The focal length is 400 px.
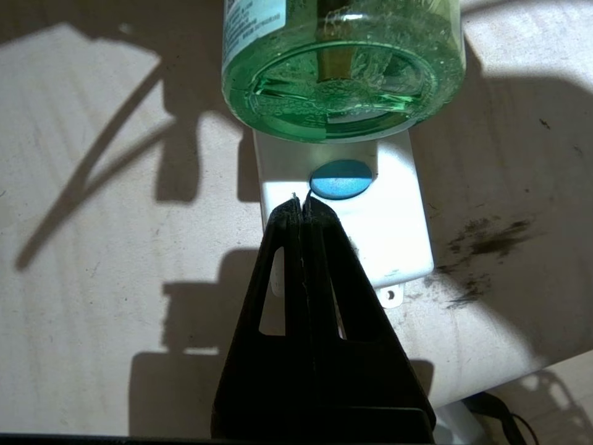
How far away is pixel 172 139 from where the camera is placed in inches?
6.81

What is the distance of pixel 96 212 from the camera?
0.546ft

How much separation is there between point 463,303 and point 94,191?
0.532 ft

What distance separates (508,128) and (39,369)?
8.72 inches

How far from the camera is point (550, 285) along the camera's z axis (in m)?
0.173

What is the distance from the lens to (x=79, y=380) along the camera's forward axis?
0.157 m

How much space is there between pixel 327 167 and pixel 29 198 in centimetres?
12.8

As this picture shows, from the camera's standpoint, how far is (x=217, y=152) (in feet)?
0.571

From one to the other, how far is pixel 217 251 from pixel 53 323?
7.4cm

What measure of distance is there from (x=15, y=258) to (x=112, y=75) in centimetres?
8.9

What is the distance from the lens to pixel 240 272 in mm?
168

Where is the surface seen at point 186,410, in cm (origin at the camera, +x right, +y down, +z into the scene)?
(-4.5, 7.6, 16.0)

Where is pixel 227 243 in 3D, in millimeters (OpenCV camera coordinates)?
(-30, 9, 169)

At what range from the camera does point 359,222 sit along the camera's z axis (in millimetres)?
137

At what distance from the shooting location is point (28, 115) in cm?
16.9

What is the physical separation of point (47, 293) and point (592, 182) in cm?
23.4

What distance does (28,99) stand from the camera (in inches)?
6.69

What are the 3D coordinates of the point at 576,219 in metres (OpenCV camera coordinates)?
(0.116, -0.001, 0.177)
